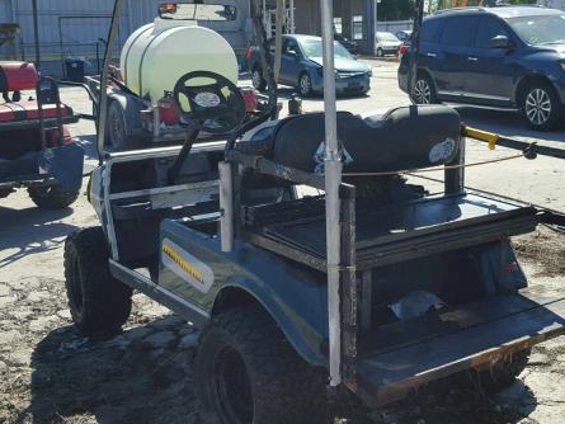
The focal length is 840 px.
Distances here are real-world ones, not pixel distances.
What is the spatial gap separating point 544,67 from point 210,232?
907 cm

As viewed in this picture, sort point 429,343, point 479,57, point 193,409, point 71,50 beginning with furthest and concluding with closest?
point 71,50 → point 479,57 → point 193,409 → point 429,343

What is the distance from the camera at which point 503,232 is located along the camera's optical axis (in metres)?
3.72

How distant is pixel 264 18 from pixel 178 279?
138 centimetres

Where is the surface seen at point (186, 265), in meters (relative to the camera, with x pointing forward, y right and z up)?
(4.19, -0.48, -0.27)

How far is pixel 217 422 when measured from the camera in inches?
148

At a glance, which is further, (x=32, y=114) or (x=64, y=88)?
(x=64, y=88)

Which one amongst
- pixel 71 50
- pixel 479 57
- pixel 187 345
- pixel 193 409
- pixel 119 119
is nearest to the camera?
pixel 193 409

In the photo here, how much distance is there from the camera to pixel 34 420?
4212 mm

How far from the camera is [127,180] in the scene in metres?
5.44

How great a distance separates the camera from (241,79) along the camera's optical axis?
23.5 meters

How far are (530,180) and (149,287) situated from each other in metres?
5.48

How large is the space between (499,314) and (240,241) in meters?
1.19

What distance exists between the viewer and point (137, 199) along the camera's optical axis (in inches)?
205

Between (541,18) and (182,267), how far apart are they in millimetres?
10615

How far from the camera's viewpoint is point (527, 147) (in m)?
4.00

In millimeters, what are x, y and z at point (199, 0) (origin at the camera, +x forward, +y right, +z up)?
(4635, -458, 1172)

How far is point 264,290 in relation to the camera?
354 centimetres

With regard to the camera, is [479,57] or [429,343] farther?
[479,57]

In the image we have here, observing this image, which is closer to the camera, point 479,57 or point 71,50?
point 479,57

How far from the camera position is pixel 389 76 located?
2385cm

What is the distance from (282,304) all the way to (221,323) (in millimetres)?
349

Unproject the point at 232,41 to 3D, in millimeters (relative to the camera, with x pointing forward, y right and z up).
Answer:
(30243, -1790, 6175)
